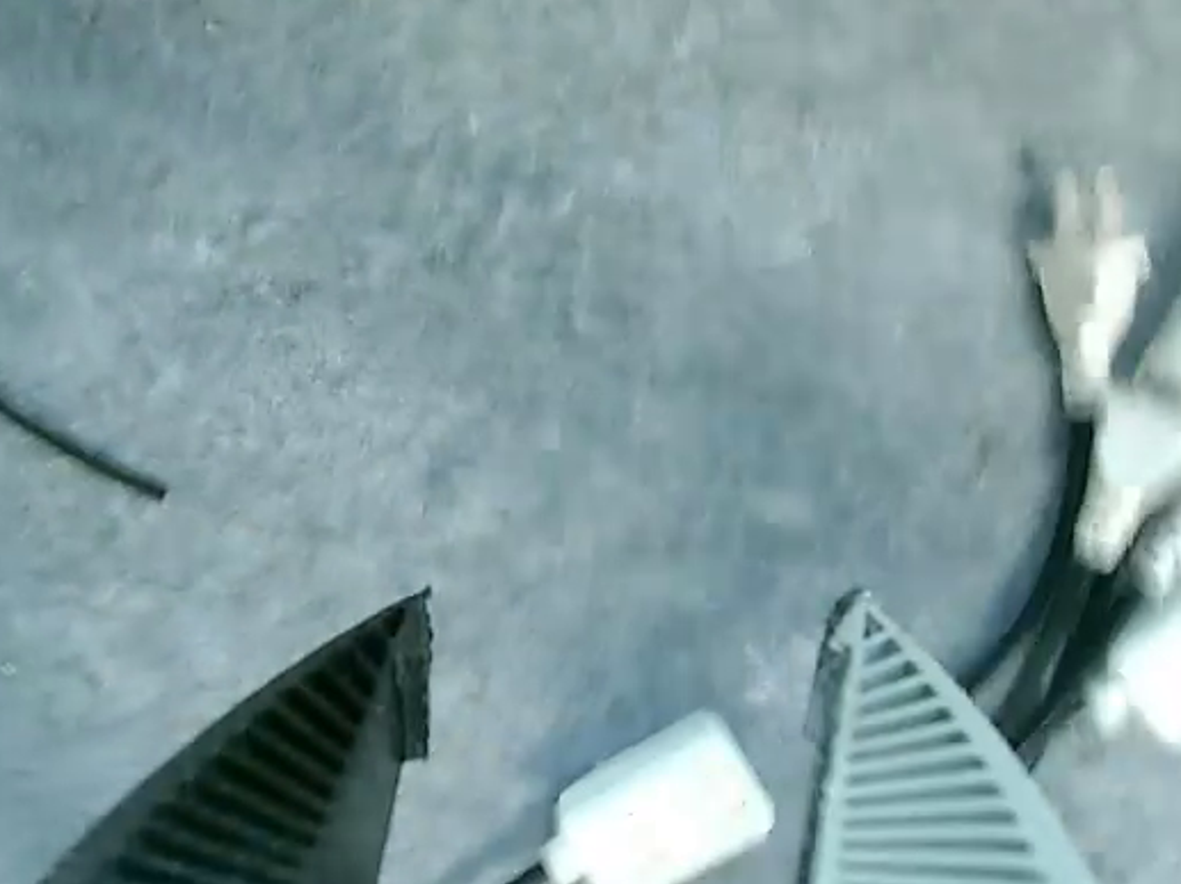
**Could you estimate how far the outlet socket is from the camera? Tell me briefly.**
Somewhere near 0.250 meters.

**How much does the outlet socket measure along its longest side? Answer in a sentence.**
I'd guess 0.060 meters.

